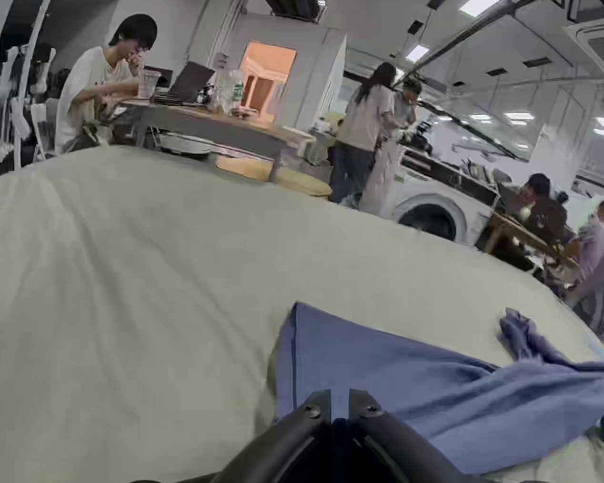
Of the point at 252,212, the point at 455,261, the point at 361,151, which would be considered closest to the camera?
the point at 252,212

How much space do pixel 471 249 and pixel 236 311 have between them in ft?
3.480

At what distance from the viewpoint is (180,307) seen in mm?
264

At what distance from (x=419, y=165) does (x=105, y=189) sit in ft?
3.939

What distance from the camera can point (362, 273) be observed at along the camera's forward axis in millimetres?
469

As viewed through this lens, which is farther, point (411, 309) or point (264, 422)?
point (411, 309)

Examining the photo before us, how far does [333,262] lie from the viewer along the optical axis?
47.4 cm

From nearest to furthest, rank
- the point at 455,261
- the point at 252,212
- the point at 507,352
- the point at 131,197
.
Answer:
the point at 507,352 → the point at 131,197 → the point at 252,212 → the point at 455,261

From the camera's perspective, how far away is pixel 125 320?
223mm

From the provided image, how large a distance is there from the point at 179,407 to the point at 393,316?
0.303 metres

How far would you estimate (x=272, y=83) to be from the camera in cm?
535.6

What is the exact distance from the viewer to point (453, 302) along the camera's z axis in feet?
1.532

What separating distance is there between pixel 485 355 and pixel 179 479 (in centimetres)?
42.4

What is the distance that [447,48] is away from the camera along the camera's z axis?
4548 millimetres

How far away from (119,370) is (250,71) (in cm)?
652.1

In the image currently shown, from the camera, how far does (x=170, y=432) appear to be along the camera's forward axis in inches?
5.79

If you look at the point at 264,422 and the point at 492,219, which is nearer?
the point at 264,422

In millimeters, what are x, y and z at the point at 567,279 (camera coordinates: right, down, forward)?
(1484, 167, 1014)

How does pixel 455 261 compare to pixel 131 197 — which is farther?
pixel 455 261

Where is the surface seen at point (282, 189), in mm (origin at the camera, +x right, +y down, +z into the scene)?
(-65, -173, 895)

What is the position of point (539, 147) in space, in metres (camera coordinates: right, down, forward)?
(5.587, -2.517, 4.634)

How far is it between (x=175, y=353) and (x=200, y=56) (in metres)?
6.133

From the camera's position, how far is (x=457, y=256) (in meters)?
0.807
